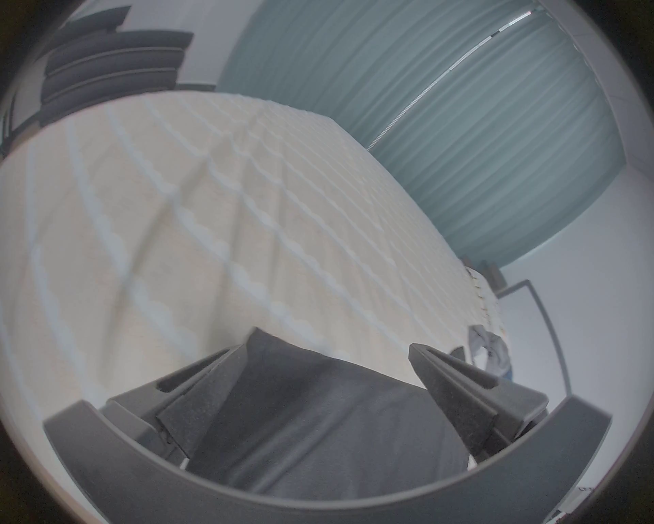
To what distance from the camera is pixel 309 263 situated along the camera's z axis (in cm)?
21.8

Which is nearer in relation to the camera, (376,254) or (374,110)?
(376,254)

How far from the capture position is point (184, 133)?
0.19m

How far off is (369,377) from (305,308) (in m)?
0.11

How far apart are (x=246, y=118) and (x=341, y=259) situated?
39.3 centimetres

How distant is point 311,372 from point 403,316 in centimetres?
20.9

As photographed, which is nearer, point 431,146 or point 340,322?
point 340,322

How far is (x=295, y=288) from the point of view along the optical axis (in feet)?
0.62

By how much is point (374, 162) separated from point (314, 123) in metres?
0.41

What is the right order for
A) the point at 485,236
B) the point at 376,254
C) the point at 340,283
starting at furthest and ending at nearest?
the point at 485,236, the point at 376,254, the point at 340,283

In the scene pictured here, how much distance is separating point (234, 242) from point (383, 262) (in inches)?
10.51

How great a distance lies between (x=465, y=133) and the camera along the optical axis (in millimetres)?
858

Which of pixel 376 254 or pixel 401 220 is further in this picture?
pixel 401 220

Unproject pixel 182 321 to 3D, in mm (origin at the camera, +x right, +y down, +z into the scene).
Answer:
(-109, 45, 108)

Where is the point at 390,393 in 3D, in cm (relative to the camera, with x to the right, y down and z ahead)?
(8.1, 16.4, 18.2)

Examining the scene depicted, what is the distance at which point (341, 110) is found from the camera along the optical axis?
3.468ft

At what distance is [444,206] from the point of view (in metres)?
1.24

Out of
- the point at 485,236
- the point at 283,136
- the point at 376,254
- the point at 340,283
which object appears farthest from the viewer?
the point at 485,236

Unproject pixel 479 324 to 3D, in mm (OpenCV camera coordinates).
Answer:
(577, 235, 511)

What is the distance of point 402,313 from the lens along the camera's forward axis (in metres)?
0.29

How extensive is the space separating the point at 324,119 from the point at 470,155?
1.07 metres

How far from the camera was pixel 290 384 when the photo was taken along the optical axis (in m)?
0.13

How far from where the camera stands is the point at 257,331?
13.0 cm
